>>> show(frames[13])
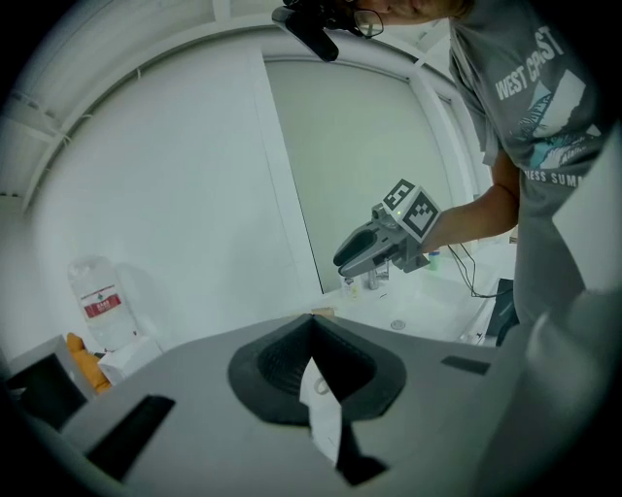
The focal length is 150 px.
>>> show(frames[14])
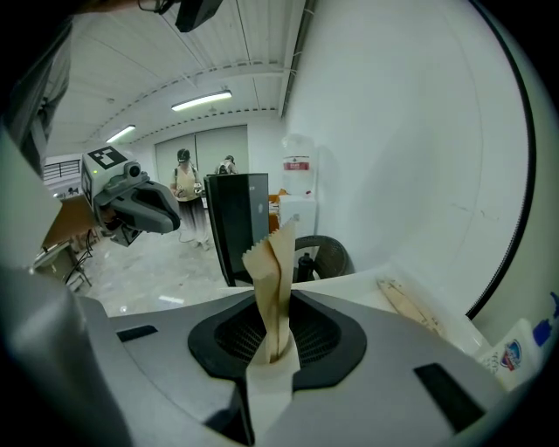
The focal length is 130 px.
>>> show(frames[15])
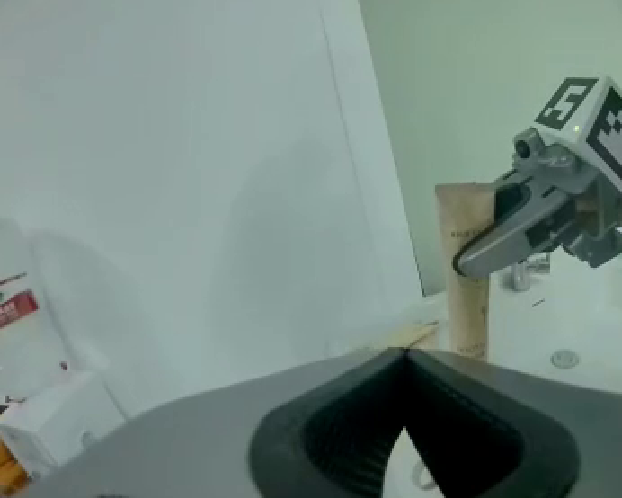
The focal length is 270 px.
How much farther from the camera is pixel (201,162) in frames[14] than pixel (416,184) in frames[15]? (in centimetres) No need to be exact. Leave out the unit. 274
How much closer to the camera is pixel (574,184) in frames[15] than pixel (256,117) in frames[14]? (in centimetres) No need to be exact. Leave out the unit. 291
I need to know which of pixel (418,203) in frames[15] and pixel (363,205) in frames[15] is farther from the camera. pixel (418,203) in frames[15]
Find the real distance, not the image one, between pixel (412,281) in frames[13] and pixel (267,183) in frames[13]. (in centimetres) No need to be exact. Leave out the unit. 85
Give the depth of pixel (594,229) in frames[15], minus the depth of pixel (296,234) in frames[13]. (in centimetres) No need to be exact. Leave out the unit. -50
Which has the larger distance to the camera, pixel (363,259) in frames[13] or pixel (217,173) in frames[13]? pixel (217,173) in frames[13]
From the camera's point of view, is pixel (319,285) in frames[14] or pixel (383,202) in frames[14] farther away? pixel (383,202) in frames[14]
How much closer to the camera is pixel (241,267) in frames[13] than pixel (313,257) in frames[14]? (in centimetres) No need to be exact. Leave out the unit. 30
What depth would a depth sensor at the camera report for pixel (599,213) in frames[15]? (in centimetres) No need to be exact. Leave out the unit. 13
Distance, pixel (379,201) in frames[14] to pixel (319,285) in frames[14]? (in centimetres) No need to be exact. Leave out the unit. 37
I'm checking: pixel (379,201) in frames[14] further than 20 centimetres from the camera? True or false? true
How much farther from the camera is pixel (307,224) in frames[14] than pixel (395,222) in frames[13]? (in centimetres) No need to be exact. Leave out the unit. 84
